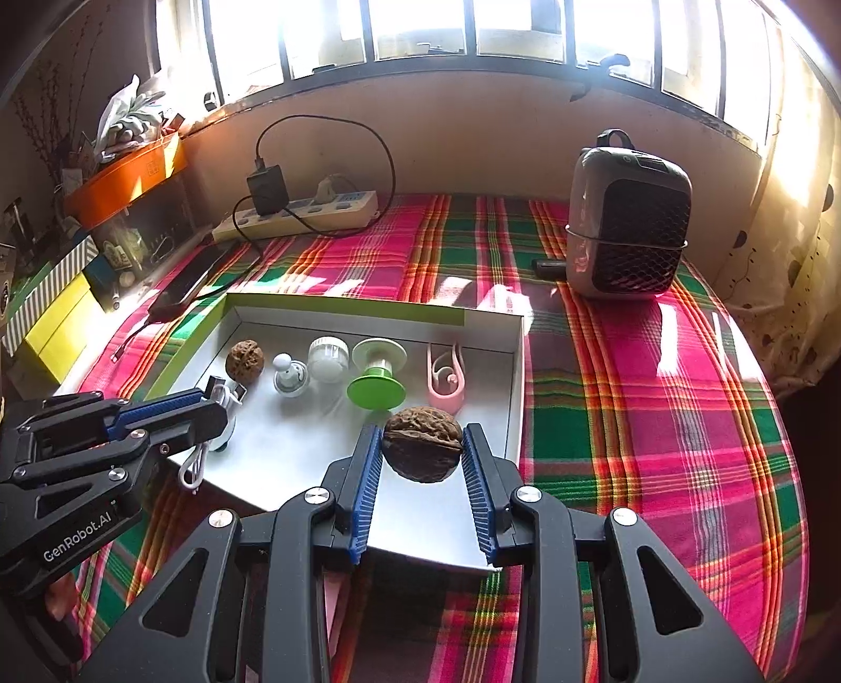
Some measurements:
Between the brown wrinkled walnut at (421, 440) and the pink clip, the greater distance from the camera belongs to the pink clip.
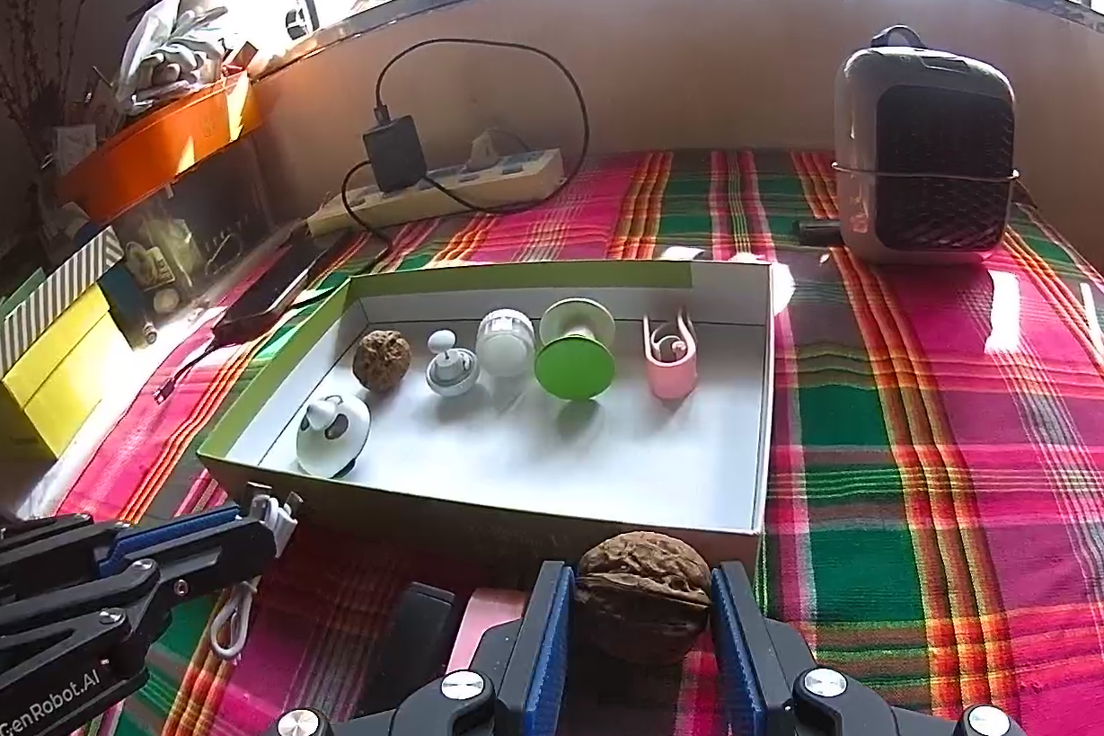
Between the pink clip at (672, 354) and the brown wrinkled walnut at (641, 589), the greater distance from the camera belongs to the pink clip.
